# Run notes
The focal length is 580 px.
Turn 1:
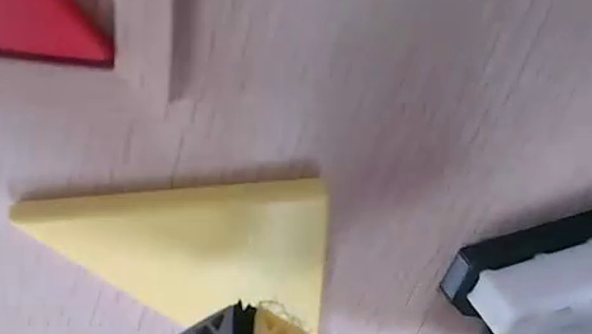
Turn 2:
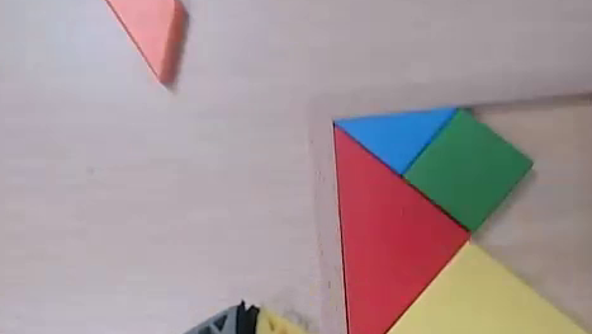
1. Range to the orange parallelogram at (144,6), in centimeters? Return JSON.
{"answer_cm": 24.8}
